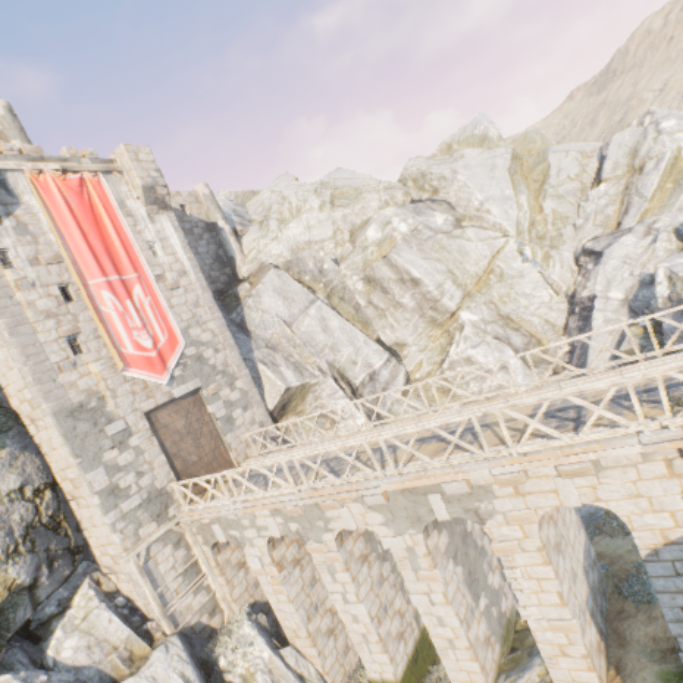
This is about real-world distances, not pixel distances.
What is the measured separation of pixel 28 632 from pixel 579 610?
16.2 metres

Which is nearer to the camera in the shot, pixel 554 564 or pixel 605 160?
pixel 554 564

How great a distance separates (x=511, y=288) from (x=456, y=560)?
57.8ft

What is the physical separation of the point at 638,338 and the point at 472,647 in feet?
48.1

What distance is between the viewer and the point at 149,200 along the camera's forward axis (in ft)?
68.4

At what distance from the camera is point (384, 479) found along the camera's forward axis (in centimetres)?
1218

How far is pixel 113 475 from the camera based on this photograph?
15903 mm

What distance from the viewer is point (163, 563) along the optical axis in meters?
16.3

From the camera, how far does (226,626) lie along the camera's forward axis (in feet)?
55.6

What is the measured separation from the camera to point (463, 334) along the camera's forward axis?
26347 mm

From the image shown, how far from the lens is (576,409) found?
38.1ft

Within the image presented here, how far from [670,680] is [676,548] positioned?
3.73 meters

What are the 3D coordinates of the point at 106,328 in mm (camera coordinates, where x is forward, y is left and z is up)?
(17375, 8799, 462)

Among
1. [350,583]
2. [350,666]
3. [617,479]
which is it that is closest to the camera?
[617,479]

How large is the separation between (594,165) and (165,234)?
26013mm

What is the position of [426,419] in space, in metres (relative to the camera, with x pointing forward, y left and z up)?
(15.59, -2.81, -2.62)

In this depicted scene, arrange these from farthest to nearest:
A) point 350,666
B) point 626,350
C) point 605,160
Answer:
1. point 605,160
2. point 626,350
3. point 350,666

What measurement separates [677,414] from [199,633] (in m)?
16.6

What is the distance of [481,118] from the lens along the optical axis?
107ft

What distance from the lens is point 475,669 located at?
12821 millimetres

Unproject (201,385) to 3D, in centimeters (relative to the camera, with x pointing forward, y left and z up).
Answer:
(2017, 608, -195)

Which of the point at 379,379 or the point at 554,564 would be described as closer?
the point at 554,564

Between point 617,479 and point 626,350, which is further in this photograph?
point 626,350
